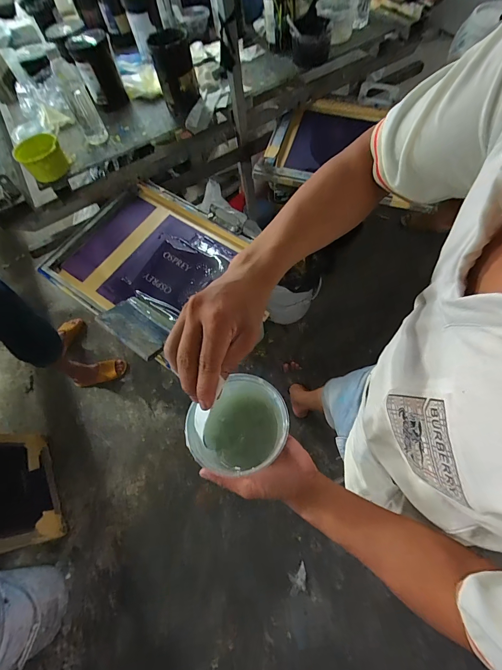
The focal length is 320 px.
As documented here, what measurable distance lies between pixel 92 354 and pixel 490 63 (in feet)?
5.481

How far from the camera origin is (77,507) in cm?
130.5

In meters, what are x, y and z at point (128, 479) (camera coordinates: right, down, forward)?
(-0.491, 0.581, 1.275)

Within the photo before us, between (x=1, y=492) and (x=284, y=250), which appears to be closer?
(x=284, y=250)

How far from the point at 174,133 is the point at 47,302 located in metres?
1.369

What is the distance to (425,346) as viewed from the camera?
29.9cm

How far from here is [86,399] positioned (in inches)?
57.46

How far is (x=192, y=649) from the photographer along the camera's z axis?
106.1 cm

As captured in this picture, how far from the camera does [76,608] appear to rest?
1.126 m

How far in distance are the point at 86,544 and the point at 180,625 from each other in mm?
451

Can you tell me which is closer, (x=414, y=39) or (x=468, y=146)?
(x=468, y=146)

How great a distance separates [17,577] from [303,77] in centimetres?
177.6

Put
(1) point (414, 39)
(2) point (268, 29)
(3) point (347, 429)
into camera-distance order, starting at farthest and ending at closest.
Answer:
1. (1) point (414, 39)
2. (2) point (268, 29)
3. (3) point (347, 429)

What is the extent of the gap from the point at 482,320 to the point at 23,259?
7.742 ft

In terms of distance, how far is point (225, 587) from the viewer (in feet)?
3.604

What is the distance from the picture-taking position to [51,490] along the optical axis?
1279 mm

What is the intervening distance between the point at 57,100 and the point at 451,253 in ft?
4.048

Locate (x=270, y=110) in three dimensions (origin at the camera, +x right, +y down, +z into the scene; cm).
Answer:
(6.0, -69.0, 97.9)

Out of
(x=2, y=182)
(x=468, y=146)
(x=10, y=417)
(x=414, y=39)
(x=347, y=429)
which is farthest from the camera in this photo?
(x=10, y=417)

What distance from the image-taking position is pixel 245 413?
15.96 inches

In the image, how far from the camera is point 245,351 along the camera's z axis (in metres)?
0.310

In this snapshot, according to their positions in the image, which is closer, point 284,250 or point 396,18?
point 284,250

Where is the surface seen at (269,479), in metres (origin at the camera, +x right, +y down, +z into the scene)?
(0.022, 0.169, 0.371)
